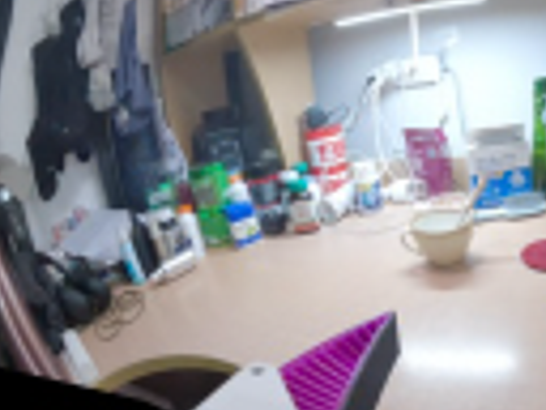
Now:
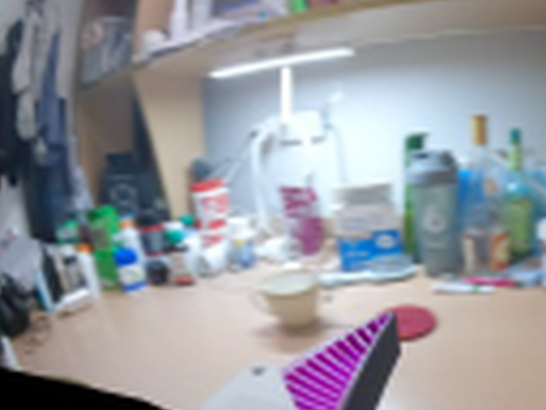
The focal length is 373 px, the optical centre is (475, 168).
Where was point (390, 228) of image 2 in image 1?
[522, 167]
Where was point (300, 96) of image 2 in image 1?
[422, 41]
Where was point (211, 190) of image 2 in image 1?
[328, 136]
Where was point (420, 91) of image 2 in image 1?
[537, 36]
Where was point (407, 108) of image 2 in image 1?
[525, 52]
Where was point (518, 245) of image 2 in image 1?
out of view
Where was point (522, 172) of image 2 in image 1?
out of view
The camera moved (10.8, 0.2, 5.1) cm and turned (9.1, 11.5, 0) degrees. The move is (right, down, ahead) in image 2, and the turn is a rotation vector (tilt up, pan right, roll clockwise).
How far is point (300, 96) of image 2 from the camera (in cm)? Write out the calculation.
Same point in image 1: (422, 41)
Lens distortion: too large to triangulate
Depth ~ 91.8 cm
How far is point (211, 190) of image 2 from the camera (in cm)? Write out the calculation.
Same point in image 1: (328, 136)
Lens distortion: too large to triangulate
Depth ~ 73.9 cm
